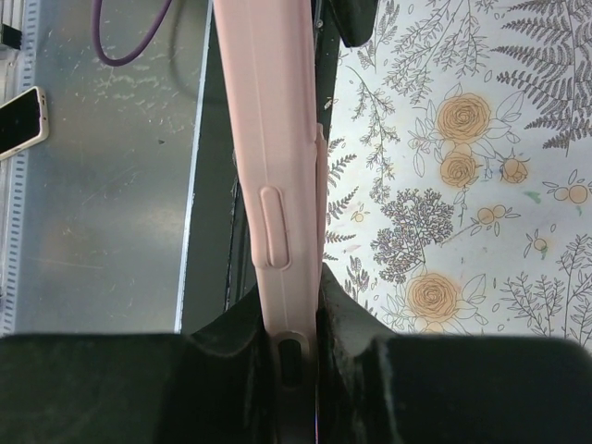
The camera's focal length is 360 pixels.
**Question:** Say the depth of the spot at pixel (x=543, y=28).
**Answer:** Approx. 265 millimetres

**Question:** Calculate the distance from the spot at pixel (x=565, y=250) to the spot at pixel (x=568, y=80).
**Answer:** Approx. 122 millimetres

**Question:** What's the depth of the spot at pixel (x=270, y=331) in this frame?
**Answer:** Approx. 84 millimetres

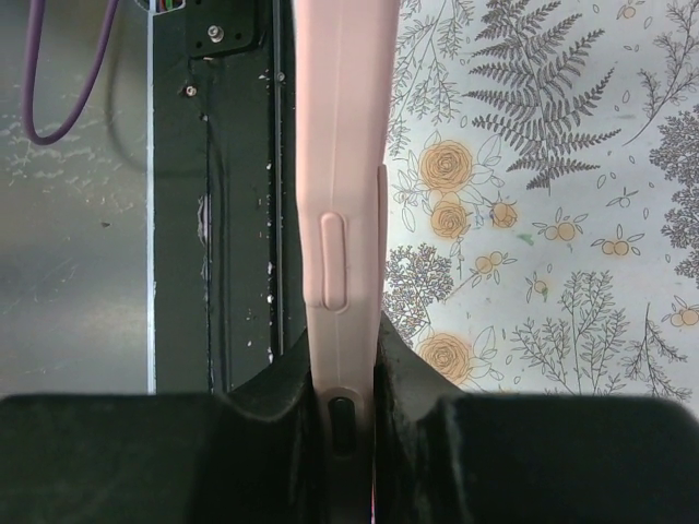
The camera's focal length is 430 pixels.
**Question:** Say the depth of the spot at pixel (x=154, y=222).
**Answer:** Approx. 397 millimetres

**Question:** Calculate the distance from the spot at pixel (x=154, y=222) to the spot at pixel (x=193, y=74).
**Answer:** Approx. 140 millimetres

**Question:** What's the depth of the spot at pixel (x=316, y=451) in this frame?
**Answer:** Approx. 77 millimetres

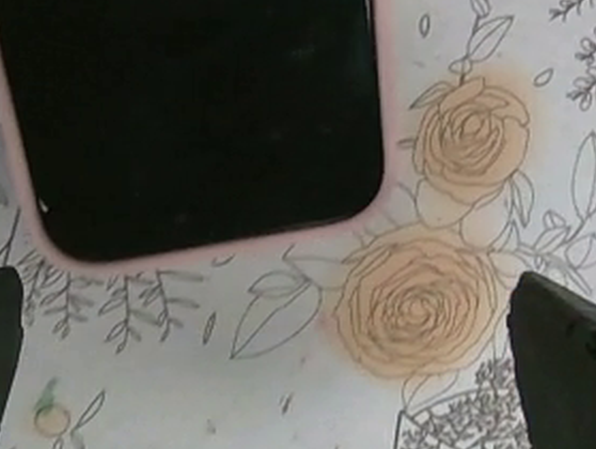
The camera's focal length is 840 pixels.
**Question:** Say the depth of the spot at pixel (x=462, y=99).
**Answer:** Approx. 179 millimetres

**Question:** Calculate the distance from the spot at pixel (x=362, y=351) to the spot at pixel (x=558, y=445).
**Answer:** Approx. 79 millimetres

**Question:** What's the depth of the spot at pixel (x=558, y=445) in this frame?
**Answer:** Approx. 125 millimetres

